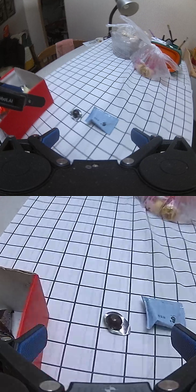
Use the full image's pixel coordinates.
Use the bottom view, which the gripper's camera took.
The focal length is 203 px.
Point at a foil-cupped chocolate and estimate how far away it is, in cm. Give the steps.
Position in the image: (116, 323)
Edges: (106, 313), (127, 335)
Apparent size = √((127 − 106)² + (335 − 313)²) = 30 px
Real size ≈ 5.0 cm
Distance from the camera = focal length × real size / apparent size = 203 × 5.0 / 30 = 33.8 cm
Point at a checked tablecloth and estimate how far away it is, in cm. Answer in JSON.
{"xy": [111, 249], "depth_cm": 43.8}
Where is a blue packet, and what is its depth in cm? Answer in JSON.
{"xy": [164, 315], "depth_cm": 32.4}
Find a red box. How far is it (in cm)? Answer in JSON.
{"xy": [34, 303], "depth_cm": 23.7}
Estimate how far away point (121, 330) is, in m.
0.318
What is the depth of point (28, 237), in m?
0.433
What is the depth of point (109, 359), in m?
0.287
